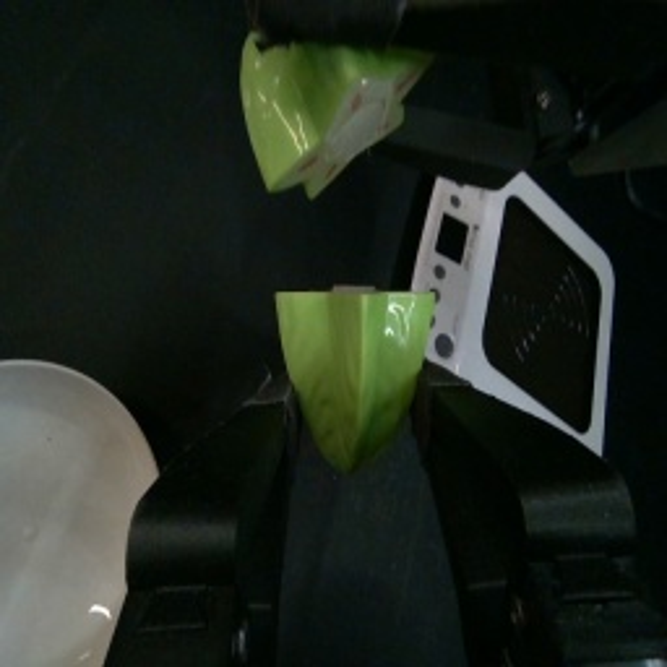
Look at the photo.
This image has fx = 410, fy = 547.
In this picture, how far from the camera is pixel 384,506, in cm? Roughly is fine.
Answer:
27 cm
Pixel 115,155 vs pixel 423,493, which is nearer the lens?
Answer:
pixel 115,155
How far is pixel 267,259 beyond pixel 261,616 as seen from the camera, in cm? Roughly is fine.
Answer:
17 cm
Compare the depth of pixel 214,272 and pixel 564,329. Which is farther?
Answer:
pixel 564,329
